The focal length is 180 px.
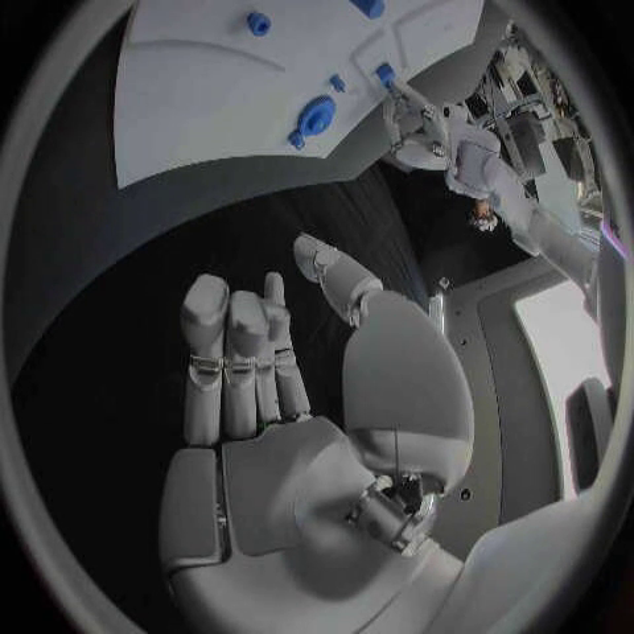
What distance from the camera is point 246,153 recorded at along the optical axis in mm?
196

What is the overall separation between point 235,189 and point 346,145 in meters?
0.298

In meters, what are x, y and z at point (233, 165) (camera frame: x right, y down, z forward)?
(-0.111, -0.171, 0.202)

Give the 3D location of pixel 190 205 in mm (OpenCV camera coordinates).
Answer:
(-178, -131, 206)

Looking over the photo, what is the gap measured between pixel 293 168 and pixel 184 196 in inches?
9.37

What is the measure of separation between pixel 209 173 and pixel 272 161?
12.3 centimetres

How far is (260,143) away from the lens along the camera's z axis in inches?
7.62

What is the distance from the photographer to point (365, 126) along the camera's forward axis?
310mm

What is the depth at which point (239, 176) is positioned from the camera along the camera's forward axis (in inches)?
9.29

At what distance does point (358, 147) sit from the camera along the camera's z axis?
1.352ft

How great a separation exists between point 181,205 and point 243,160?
0.102m

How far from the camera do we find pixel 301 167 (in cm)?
34.6

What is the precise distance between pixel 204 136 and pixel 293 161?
0.219 m

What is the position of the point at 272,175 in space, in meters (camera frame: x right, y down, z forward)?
(-0.077, -0.223, 0.302)

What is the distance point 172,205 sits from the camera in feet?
0.568

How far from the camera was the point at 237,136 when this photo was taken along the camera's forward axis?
0.511 ft

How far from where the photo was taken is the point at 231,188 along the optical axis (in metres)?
0.249
